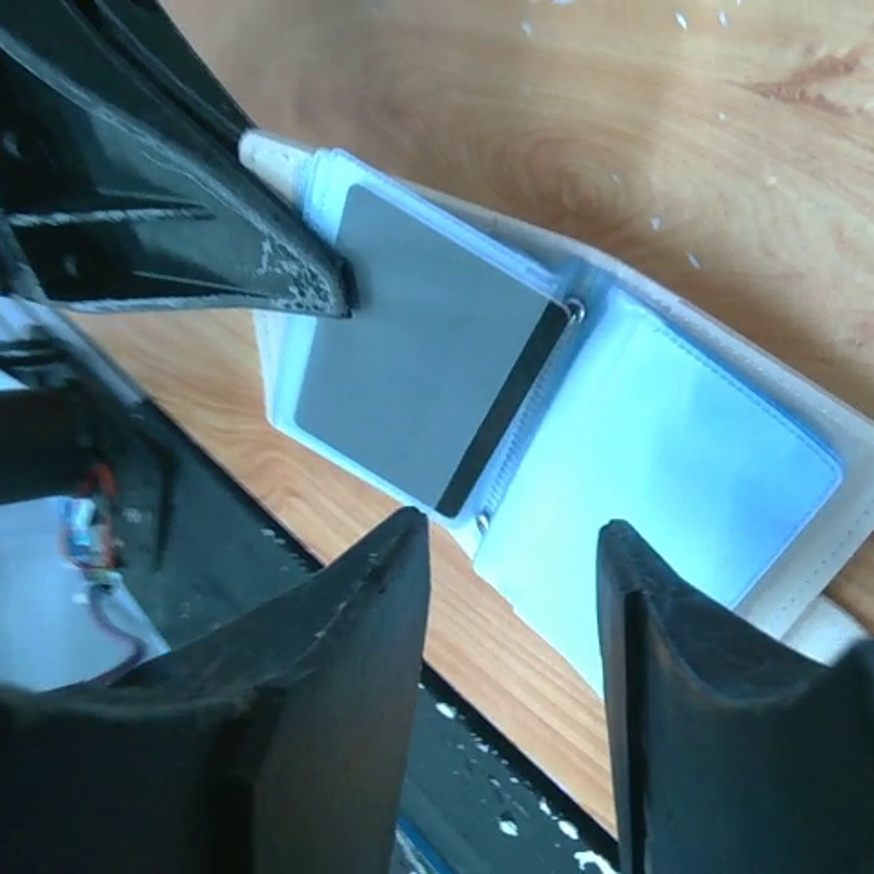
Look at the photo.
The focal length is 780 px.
How far forward of the tool tip is the grey credit card, along the tool axis in centimetres? Reply in plain English.
Answer: Along the gripper's pointing direction, the grey credit card lies ahead of the fingertips by 5.0 centimeters.
The gripper must shift which way to line up with the grey credit card, left or right? Reply in plain English.
Answer: With respect to the fingers, the grey credit card is located on the left.
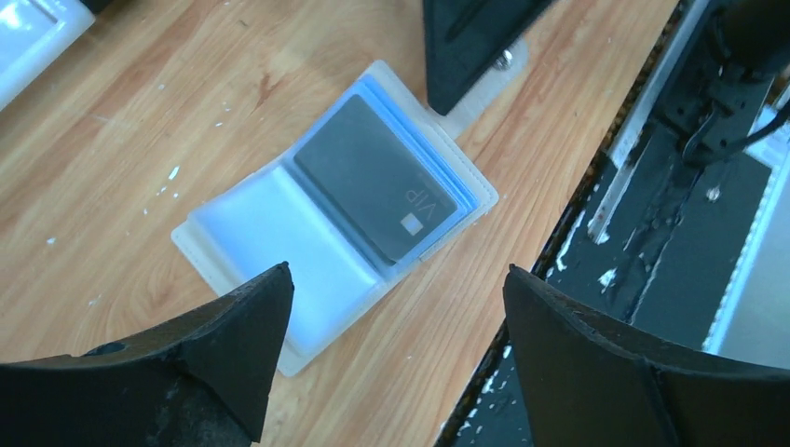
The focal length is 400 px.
How far forward of the tool tip is the dark grey credit card, along the tool axis in centimetres? Reply in plain English.
Answer: Along the gripper's pointing direction, the dark grey credit card lies ahead of the fingertips by 8.0 centimeters.
The gripper must shift which way to line up with the dark grey credit card, left or right? Reply in plain English.
Answer: With respect to the fingers, the dark grey credit card is located on the left.
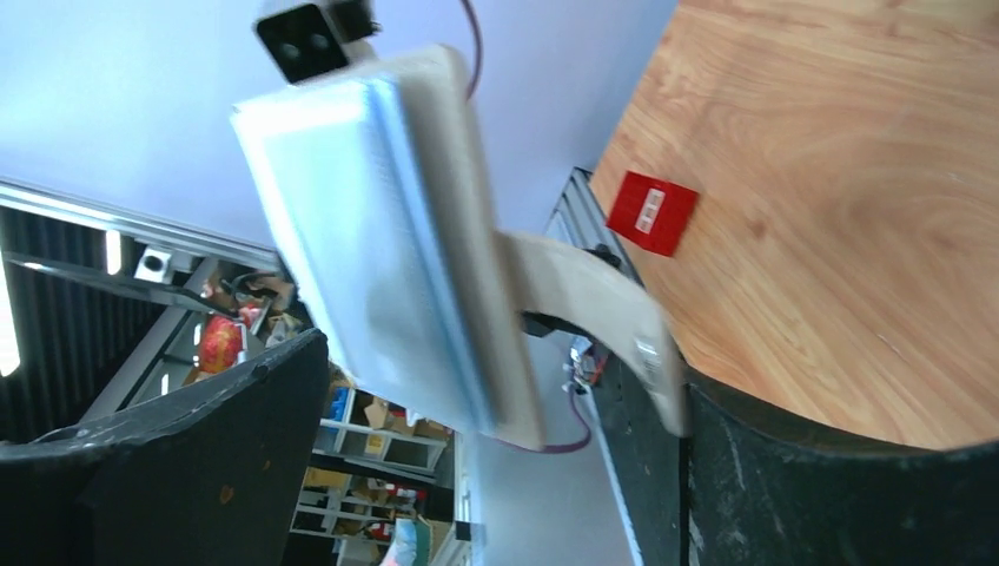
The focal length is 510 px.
How far forward of the tool tip is the small red square, along the tool axis in centimetres? Reply in plain English.
Answer: Along the gripper's pointing direction, the small red square lies ahead of the fingertips by 26.8 centimeters.
The gripper must shift which way to line up with the small red square, left or right? Reply in plain English.
Answer: With respect to the fingers, the small red square is located on the right.
